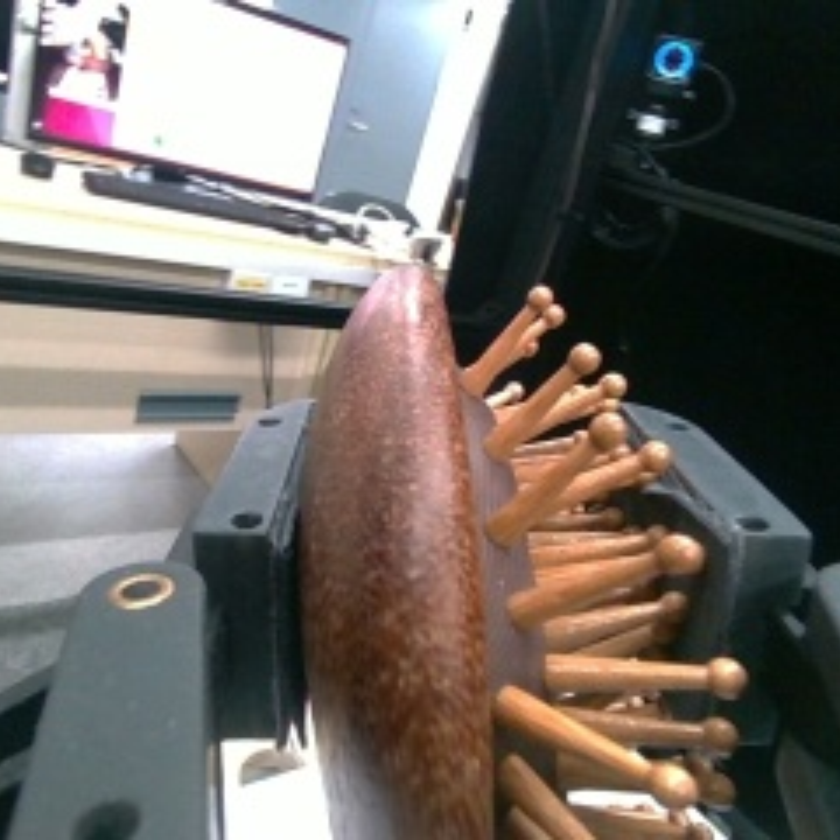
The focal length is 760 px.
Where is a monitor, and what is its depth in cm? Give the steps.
Location: (180, 85)
Endpoints: (36, 50), (330, 115)
Apparent size = √((330 - 36)² + (115 - 50)²) = 301 px
Actual size ≈ 59.1 cm
Distance from the camera = focal length · actual size / apparent size = 760 · 59.1 / 301 = 149.2 cm
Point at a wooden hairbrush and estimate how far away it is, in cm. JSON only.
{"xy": [456, 701], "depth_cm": 6.7}
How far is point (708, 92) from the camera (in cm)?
126.9
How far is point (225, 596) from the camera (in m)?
0.08
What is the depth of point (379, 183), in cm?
465.9
